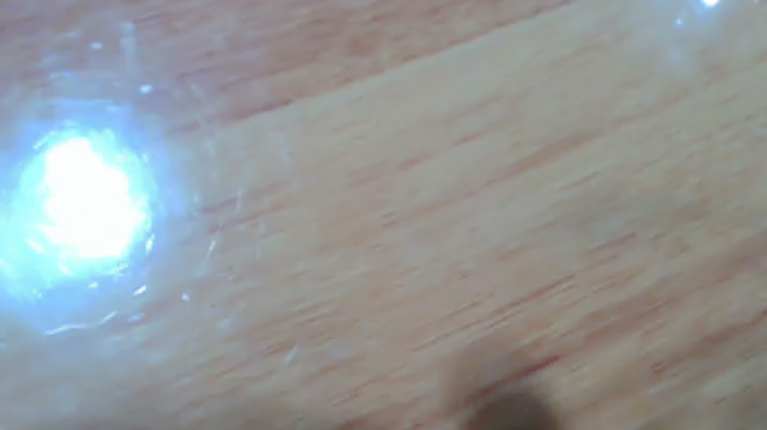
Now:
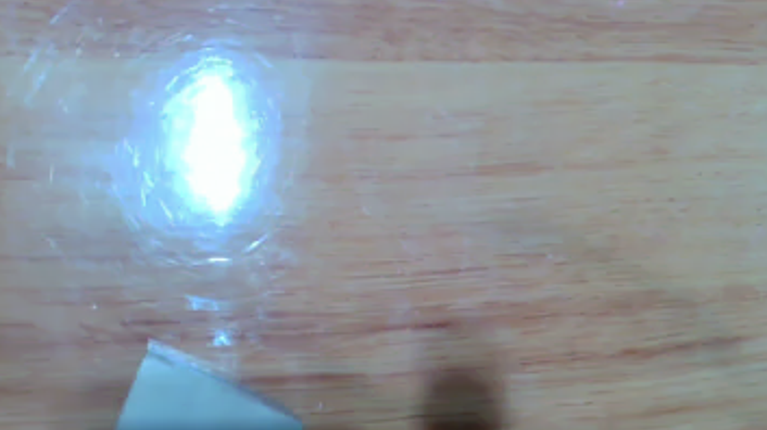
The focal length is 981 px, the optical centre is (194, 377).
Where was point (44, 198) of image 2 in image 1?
[14, 397]
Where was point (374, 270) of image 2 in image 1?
[443, 329]
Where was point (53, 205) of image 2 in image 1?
[28, 401]
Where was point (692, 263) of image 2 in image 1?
out of view
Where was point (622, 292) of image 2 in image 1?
[735, 244]
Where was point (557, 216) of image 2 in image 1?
[629, 184]
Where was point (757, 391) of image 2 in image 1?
out of view
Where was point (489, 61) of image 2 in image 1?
[484, 33]
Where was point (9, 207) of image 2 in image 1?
out of view
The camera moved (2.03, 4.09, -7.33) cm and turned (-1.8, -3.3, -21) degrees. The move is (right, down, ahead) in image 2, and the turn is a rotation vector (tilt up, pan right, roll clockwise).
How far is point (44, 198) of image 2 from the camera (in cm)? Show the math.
In image 1: (14, 397)
Lens distortion: small
With the camera's turn undone = (14, 397) rotated by (1.8, 3.3, 21) degrees = (81, 312)
Shift in y = 312 − 198 = 114 px
Pixels from centre = 312 − 377 = -65 px
Depth = (focal length × move down − pixels from centre × move ahead) ÷ shift = (981 × 4.09 − (-65) × (-7.33)) ÷ 114 = (4012.29 − 476.45) ÷ 114 = 3535.84 ÷ 114 = 31.0 cm
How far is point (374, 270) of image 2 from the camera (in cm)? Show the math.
In image 1: (443, 329)
Lens distortion: small
With the camera's turn undone = (443, 329) rotated by (1.8, 3.3, 21) degrees = (509, 402)
Shift in x = 509 − 374 = 135 px
Pixels from centre = 509 − 194 = 315 px
Depth = (focal length × move right − pixels from centre × move ahead) ÷ shift = (981 × 2.03 − 315 × (-7.33)) ÷ 135 = (1991.43 − (-2308.95)) ÷ 135 = 4300.38 ÷ 135 = 31.9 cm
